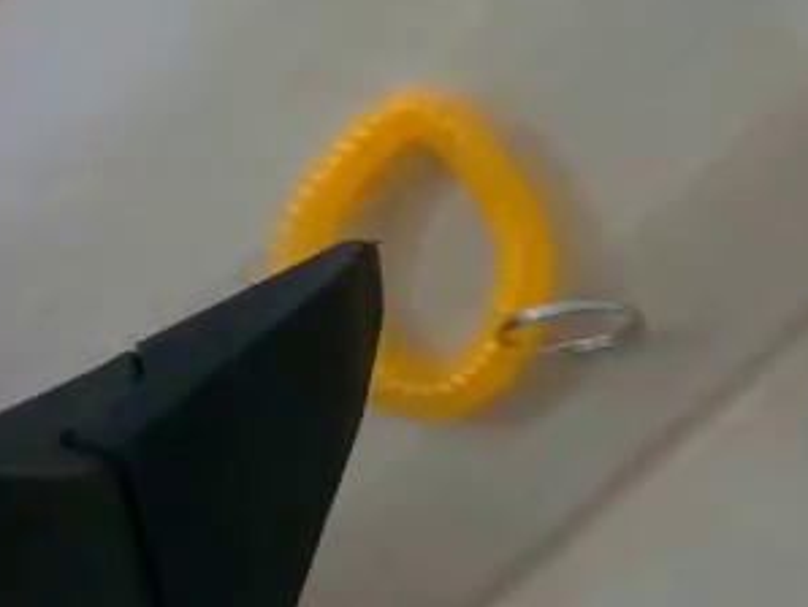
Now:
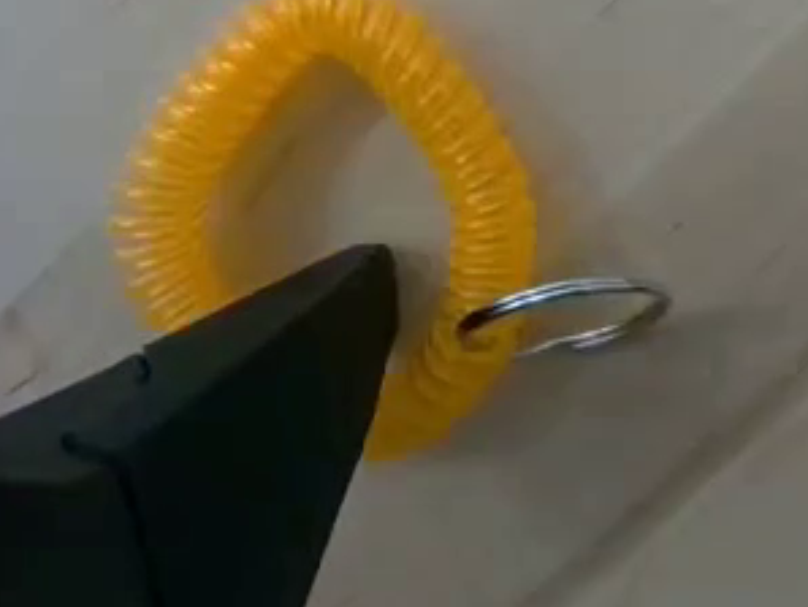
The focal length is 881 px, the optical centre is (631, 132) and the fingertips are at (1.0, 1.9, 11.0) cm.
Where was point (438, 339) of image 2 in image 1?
[482, 339]
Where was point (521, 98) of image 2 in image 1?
[552, 167]
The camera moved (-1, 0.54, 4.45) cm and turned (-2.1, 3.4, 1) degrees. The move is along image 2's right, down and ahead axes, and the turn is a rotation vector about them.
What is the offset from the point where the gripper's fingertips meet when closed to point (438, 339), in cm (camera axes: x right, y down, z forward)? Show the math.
Match in image 1: (482, 339)
Lens distortion: small
Without the rotation = (482, 339) rotated by (2.1, -3.4, -1) degrees = (432, 310)
Shift in y = 310 − 339 = -29 px
Pixels from centre = 310 − 132 = 178 px
Depth = (focal length × move down − pixels from centre × move ahead) / shift = (881 × 0.54 − 178 × 4.45) / (-29) = (475.74 − 792.1) / (-29) = -316.36 / (-29) = 10.9 cm
Right of the camera = (x − centre x) × depth / focal length = (438 − 631) × 10.9 / 881 = -2.4 cm
Down from the camera = (y − centre y) × depth / focal length = (339 − 132) × 10.9 / 881 = 2.6 cm
From the fingertips = (right, down, depth) − fingertips = (-2.4, 2.6, 10.9) − (1.0, 1.9, 11.0) = (-3.4, 0.7, -0.1) cm
Between the fingers? maybe
